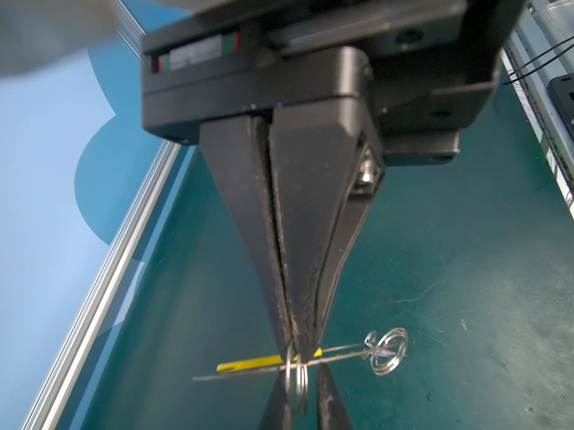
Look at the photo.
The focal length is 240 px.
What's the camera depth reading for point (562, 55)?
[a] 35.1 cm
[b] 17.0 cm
a
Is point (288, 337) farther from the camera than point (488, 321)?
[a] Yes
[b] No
b
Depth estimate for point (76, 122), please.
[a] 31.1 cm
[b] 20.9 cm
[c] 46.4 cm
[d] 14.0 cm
c
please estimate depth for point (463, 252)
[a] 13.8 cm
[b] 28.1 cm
b
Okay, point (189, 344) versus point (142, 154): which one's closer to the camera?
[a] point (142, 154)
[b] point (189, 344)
b
